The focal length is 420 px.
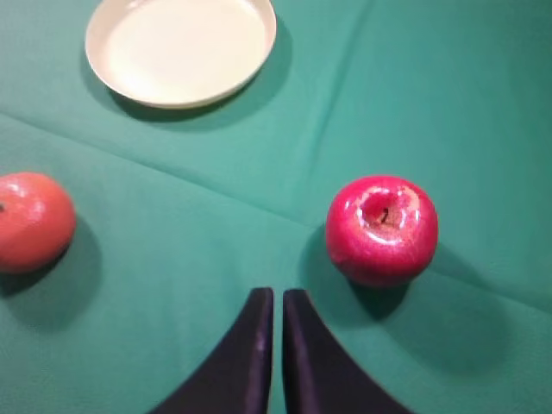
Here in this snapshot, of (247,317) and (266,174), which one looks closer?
(247,317)

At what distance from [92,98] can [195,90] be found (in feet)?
0.311

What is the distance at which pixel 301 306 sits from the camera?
10.4 cm

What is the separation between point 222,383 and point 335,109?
0.332m

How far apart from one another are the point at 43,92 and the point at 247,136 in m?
0.198

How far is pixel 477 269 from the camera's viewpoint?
1.018 feet

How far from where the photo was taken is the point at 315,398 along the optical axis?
69 millimetres

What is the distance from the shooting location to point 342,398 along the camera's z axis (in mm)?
69

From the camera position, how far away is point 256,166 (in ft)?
1.167

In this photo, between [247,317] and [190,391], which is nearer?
[190,391]

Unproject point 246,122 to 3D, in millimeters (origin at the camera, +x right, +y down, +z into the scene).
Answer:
(-25, -69, 377)

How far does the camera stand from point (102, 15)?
0.422 metres

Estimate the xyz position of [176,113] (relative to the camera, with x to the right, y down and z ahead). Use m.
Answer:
(-0.089, -0.078, 0.384)

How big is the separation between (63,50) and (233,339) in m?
0.427

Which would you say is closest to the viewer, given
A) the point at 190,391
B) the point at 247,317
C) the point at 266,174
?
the point at 190,391

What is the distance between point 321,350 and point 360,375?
0.010 metres

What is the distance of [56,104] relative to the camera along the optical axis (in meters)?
0.392

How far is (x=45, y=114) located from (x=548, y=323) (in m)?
0.436

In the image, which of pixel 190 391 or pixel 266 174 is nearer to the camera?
pixel 190 391

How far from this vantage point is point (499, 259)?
314 millimetres

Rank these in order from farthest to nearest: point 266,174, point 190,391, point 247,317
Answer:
point 266,174 > point 247,317 > point 190,391

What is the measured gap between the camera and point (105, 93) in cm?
39.7

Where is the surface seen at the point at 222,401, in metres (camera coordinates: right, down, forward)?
(-0.008, 0.032, 0.068)
